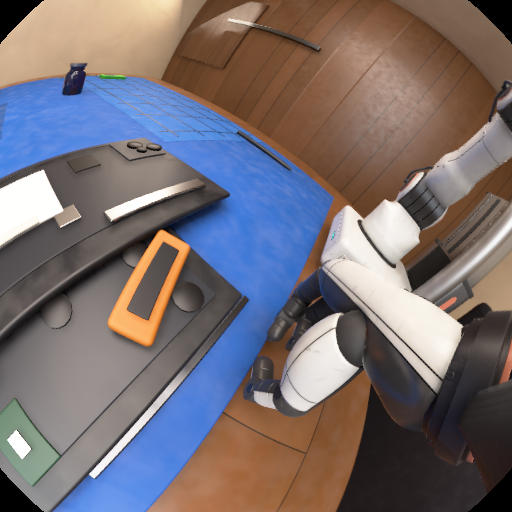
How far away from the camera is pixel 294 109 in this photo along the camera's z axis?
4.013 ft

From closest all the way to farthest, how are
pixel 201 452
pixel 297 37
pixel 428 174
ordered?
pixel 201 452 < pixel 428 174 < pixel 297 37

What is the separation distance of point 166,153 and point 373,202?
4.766 feet

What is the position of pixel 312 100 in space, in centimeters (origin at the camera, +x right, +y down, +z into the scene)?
(41.9, -115.3, 113.1)

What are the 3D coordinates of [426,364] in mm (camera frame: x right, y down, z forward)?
(61, 39, 46)

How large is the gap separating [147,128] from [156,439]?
64.2 centimetres

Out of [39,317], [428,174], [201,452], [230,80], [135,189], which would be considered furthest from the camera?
[230,80]

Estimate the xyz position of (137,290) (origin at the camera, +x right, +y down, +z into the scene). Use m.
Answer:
(-0.106, 0.031, 0.156)

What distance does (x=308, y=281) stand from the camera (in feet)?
0.626

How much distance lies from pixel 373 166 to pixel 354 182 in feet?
0.650

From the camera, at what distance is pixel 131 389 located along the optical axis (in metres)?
0.119

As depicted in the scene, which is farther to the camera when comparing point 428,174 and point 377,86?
point 377,86

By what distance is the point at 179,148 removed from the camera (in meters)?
0.432

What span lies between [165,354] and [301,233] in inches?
15.39

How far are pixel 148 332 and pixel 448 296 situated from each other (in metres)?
0.607

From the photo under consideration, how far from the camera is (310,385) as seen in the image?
92 millimetres

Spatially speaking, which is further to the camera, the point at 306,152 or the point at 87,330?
the point at 306,152

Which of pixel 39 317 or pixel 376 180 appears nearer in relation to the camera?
pixel 39 317

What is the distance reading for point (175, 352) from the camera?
16.2cm

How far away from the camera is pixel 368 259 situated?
34.9 cm

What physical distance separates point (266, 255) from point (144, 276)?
0.704 ft

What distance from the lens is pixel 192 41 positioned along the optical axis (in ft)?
3.592

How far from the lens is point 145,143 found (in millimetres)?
332
